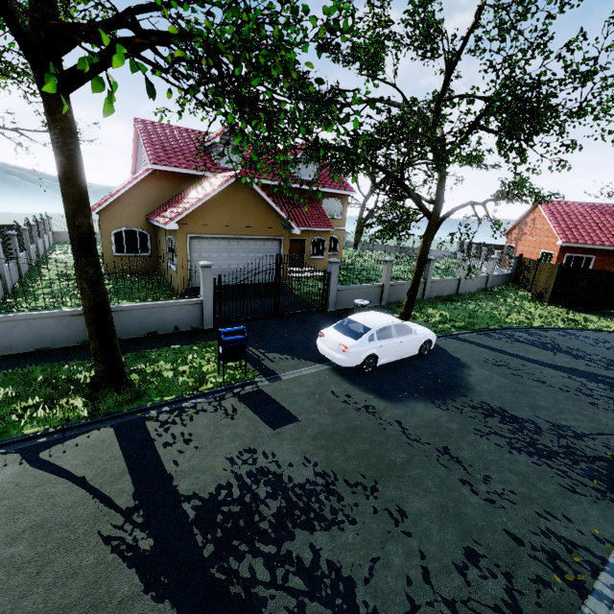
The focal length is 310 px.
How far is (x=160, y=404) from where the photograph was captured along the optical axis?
23.5 ft

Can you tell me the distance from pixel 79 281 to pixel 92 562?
5.27 metres

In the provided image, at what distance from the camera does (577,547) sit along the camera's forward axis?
15.3ft

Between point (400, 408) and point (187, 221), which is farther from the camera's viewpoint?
point (187, 221)

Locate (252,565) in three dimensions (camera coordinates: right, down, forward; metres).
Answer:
(-0.72, 3.43, 4.07)

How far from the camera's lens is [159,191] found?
60.6 feet

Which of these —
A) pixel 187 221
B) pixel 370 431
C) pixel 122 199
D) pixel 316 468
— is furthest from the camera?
pixel 122 199

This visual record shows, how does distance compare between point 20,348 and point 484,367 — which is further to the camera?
point 484,367

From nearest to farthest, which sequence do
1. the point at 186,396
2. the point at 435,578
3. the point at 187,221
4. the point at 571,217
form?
the point at 435,578, the point at 186,396, the point at 187,221, the point at 571,217

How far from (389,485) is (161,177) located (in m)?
19.7

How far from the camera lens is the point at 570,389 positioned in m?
9.38

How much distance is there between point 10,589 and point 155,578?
5.38ft

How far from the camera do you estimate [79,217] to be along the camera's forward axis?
6324 mm

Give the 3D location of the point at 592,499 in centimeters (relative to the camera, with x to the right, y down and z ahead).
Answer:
(513, 346, 552)

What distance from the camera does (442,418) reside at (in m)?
7.46

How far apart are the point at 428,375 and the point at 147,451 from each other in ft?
25.5

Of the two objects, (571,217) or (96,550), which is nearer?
(96,550)

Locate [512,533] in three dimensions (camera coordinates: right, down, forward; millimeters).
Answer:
(3200, 3528, 4773)

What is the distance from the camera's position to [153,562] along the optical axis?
402 cm

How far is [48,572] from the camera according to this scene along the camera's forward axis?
383cm

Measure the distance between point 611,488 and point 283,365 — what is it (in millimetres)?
7624

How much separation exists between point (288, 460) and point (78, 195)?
22.1ft

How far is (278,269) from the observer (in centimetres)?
1282
